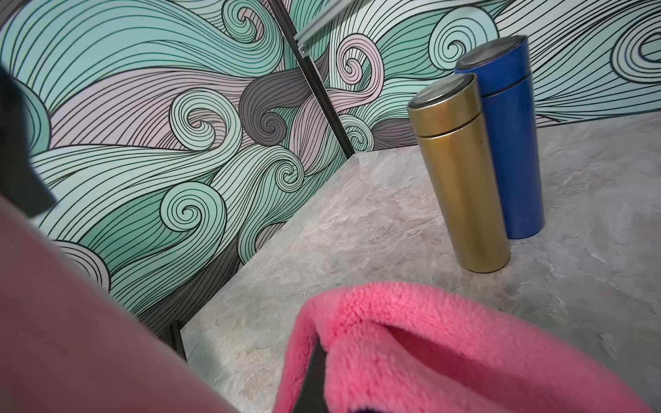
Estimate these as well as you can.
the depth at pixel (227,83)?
Depth: 0.641 m.

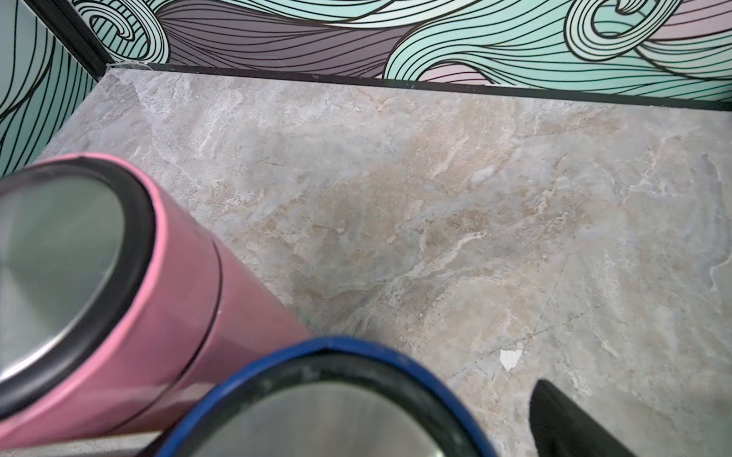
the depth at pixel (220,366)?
Depth: 0.101 m.

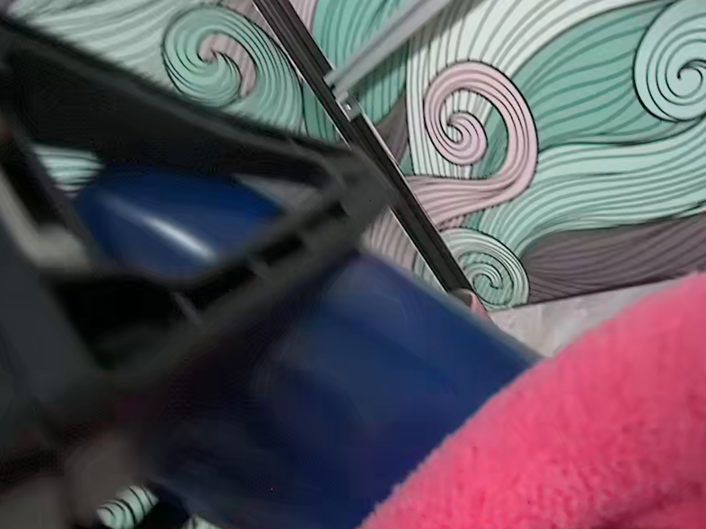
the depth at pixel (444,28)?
Depth: 0.680 m.

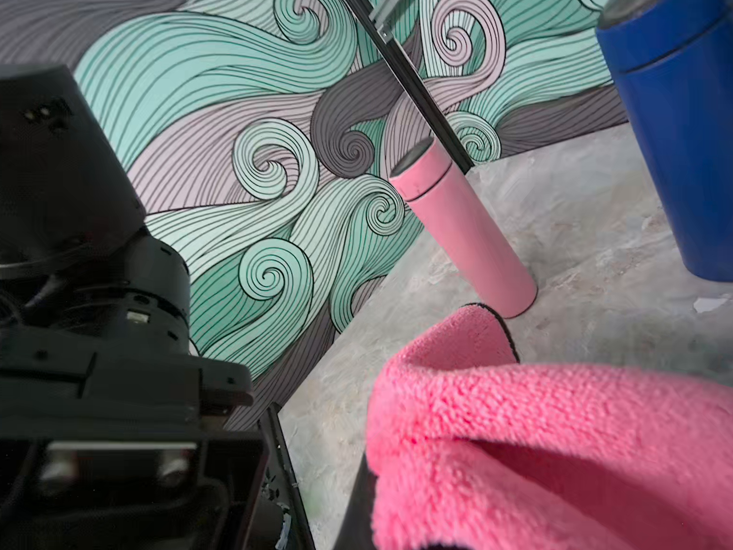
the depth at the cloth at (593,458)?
Depth: 0.054 m.

